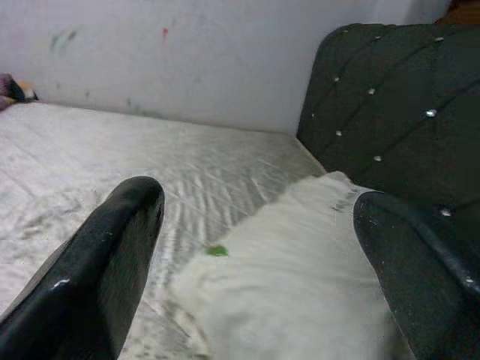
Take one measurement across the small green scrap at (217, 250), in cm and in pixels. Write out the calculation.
Real span ≈ 4.0 cm
Endpoints: (205, 250), (227, 250)
Span in the image = 227 − 205 = 22 px
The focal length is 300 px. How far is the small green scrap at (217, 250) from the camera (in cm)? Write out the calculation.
Depth = focal length × real span / span in the image = 300 × 4.0 / 22 = 54.5 cm
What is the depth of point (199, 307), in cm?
45.3
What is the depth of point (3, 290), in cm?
51.3
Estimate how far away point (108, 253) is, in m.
0.063
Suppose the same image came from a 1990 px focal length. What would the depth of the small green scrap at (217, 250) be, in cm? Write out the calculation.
Depth = focal length × real span / span in the image = 1990 × 4.0 / 22 = 361.8 cm
